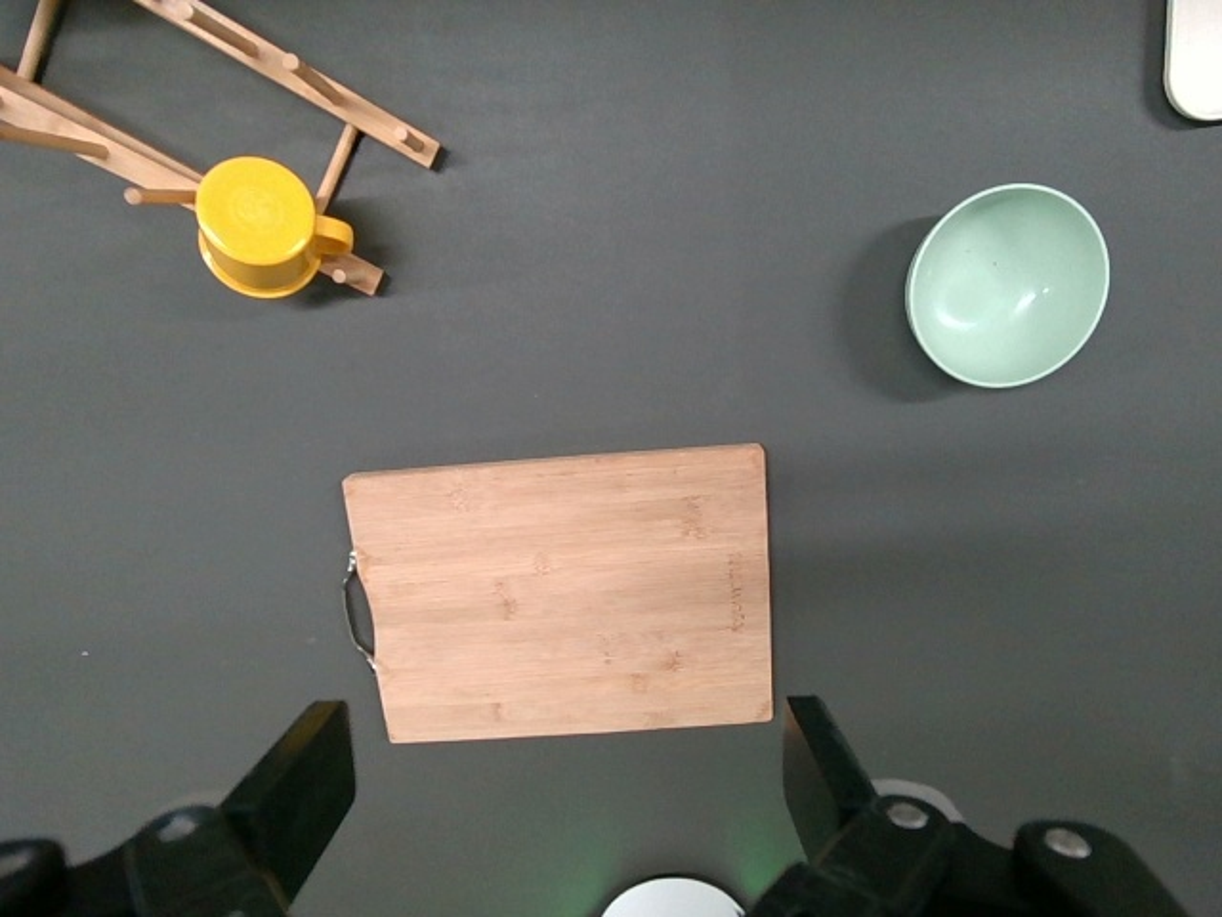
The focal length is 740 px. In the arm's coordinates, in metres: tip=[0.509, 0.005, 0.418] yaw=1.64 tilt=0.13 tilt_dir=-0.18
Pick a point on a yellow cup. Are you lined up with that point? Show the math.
Yellow cup: at (264, 239)
Spot straight below the gripper: (620, 430)
Error right in the image ≈ -0.213 m
Error up in the image ≈ 0.141 m
Image right, in the arm's axes = (cos(yaw), sin(yaw)) = (cos(1.64), sin(1.64)) = (-0.069, 0.998)
Image up, in the arm's axes = (-sin(yaw), cos(yaw)) = (-0.998, -0.069)
Move = error right × image right + error up × image up = -0.213 × (-0.069, 0.998) + 0.141 × (-0.998, -0.069) = (-0.126, -0.222) m
Target = tip + move = (0.509, 0.005) + (-0.126, -0.222) = (0.383, -0.217) m
Length of the move = √((-0.126)² + (-0.222)²) = 0.255 m
Lined up (within 0.02 m)? 0.255 ≥ 0.02, so no
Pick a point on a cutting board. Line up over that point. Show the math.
Cutting board: at (554, 597)
Spot straight below the gripper: (620, 430)
Error right in the image ≈ -0.056 m
Error up in the image ≈ -0.134 m
Image right, in the arm's axes = (cos(yaw), sin(yaw)) = (cos(1.64), sin(1.64)) = (-0.069, 0.998)
Image up, in the arm's axes = (-sin(yaw), cos(yaw)) = (-0.998, -0.069)
Move = error right × image right + error up × image up = -0.056 × (-0.069, 0.998) + (-0.134) × (-0.998, -0.069) = (0.138, -0.047) m
Target = tip + move = (0.509, 0.005) + (0.138, -0.047) = (0.647, -0.042) m
Length of the move = √(0.138² + (-0.047)²) = 0.146 m
Lined up before moving (within 0.02 m)? 0.146 ≥ 0.02, so no
